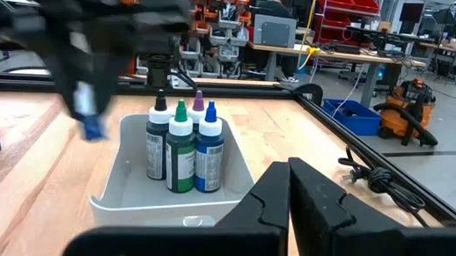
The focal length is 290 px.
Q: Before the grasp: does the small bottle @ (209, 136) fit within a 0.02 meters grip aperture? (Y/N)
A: N
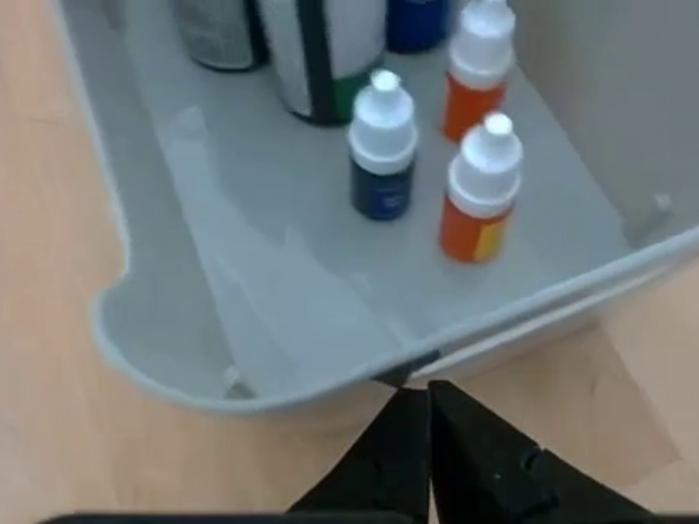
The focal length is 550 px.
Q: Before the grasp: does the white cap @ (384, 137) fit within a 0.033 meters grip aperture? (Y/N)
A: Y
